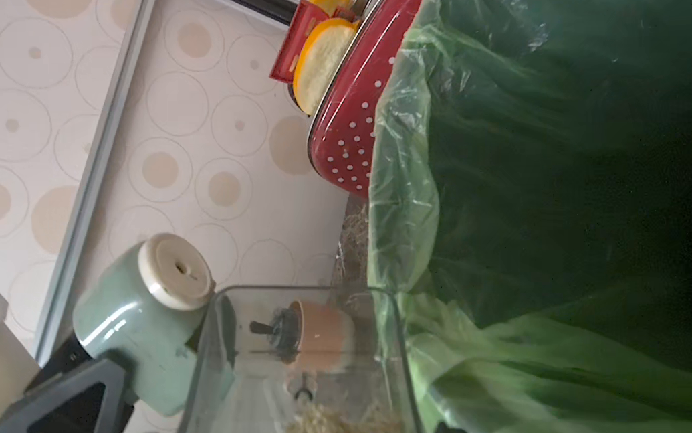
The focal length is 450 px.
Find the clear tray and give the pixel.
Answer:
[297,413]

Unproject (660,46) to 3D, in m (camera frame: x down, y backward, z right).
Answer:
(-0.073, -0.218, 0.142)

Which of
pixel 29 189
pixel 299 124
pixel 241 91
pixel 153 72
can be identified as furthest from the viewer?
pixel 299 124

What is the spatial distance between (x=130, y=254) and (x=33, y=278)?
1.781 ft

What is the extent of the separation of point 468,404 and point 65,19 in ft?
2.620

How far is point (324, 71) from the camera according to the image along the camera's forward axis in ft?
1.448

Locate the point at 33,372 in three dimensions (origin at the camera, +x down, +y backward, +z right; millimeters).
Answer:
(100, -295, -218)

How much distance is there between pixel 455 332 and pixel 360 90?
0.300m

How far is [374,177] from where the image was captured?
0.210 metres

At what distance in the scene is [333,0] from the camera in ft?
1.471

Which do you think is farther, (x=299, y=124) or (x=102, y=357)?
(x=299, y=124)

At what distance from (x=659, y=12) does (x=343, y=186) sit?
0.341m

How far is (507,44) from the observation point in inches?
8.33

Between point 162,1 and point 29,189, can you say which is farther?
point 162,1

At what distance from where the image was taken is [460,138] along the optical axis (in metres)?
0.216

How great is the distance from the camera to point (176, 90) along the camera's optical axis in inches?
29.29

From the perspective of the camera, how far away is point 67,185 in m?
0.668

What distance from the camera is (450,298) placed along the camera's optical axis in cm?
18.4
